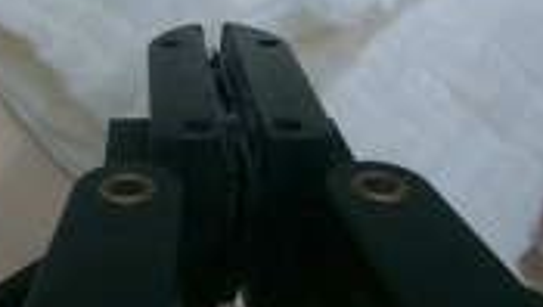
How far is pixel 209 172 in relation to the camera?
0.083 meters

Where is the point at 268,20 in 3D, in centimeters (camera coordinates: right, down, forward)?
(-0.1, -2.8, 14.2)

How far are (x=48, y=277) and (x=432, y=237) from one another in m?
0.038

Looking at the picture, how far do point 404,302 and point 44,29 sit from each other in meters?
0.103

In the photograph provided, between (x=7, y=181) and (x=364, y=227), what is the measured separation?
8.3 cm

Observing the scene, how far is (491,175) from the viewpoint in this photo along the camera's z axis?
0.153m

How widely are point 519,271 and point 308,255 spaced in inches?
2.85

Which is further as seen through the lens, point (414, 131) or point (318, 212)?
point (414, 131)

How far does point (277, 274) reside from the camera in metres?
0.086

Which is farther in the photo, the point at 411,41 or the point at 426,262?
the point at 411,41

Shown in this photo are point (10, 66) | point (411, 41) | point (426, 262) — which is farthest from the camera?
point (411, 41)

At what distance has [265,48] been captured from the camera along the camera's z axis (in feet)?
0.348

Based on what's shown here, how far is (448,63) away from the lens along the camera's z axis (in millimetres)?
159

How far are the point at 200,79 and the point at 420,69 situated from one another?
0.075 meters

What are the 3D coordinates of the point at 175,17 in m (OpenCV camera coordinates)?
(-0.021, -0.030, 0.145)

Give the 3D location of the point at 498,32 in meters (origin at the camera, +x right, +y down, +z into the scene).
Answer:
(0.052, -0.029, 0.164)

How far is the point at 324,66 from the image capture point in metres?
0.147

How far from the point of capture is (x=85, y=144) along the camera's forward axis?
0.436 ft

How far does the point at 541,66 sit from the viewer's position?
165mm

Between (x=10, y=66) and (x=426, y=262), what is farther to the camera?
(x=10, y=66)

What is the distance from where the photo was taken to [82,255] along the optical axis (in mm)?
64

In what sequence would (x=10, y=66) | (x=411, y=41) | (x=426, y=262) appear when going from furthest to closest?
(x=411, y=41)
(x=10, y=66)
(x=426, y=262)
